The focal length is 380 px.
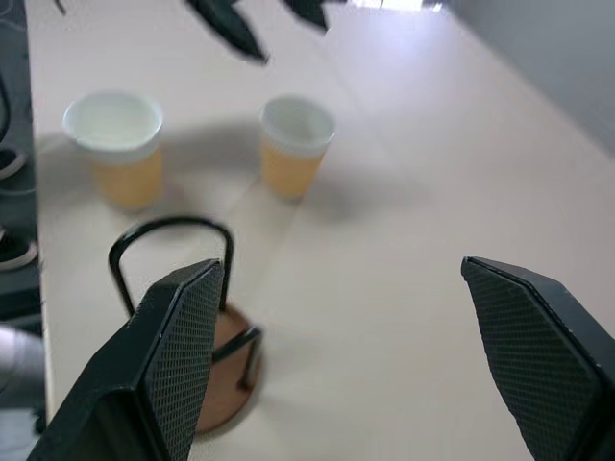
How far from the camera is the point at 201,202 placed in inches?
14.88

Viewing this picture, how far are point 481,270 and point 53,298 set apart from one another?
12.28 inches

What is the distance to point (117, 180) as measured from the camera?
0.32 m

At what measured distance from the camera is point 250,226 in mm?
375

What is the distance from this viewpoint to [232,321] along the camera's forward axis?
0.30 metres

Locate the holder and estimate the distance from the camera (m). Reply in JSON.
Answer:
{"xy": [228, 386], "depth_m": 0.280}

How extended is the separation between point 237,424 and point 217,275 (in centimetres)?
21.4

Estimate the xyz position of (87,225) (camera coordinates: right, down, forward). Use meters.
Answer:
(-0.191, -0.005, 0.337)

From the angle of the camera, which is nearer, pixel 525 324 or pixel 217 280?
pixel 525 324

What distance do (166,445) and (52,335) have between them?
267 mm

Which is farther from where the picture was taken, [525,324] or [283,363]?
[283,363]

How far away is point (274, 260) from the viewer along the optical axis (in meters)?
0.36

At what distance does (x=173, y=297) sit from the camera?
0.07 metres

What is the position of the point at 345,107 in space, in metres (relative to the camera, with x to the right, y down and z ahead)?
(0.062, -0.176, 0.539)

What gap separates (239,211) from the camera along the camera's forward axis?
382mm

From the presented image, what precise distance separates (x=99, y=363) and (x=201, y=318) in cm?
2.6

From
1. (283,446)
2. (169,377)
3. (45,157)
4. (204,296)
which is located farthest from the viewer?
(45,157)

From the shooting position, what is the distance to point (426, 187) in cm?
47.2
